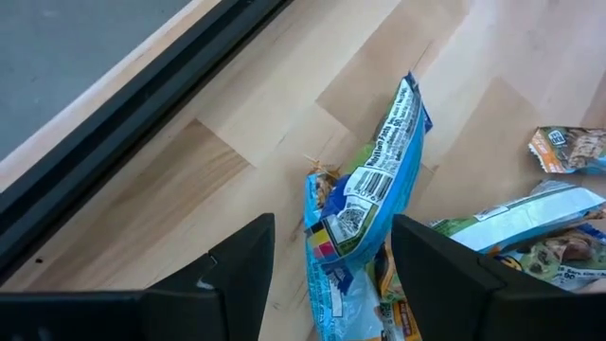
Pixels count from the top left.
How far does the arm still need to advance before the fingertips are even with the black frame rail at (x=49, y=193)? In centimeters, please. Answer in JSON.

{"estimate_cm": 2.6}

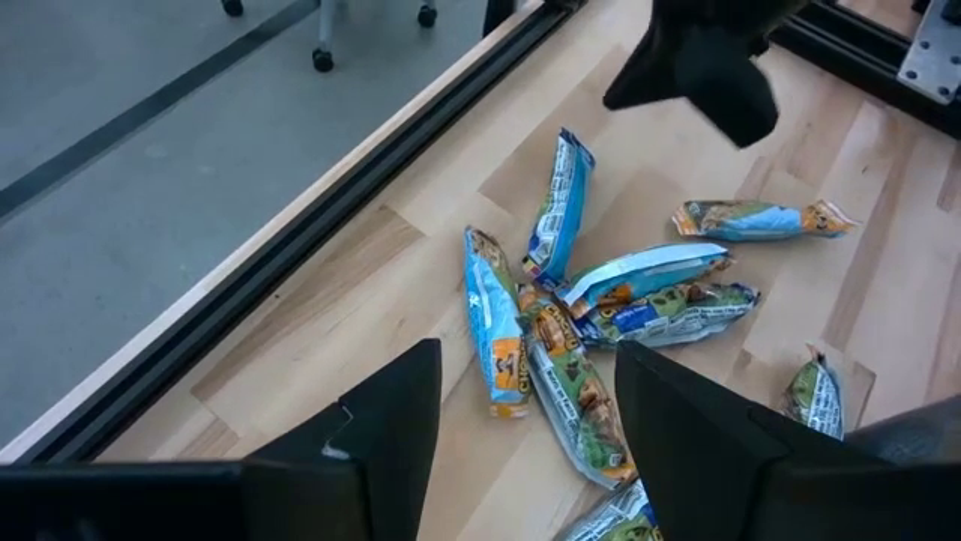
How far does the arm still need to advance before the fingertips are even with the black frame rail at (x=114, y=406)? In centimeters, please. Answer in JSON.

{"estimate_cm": 12.9}

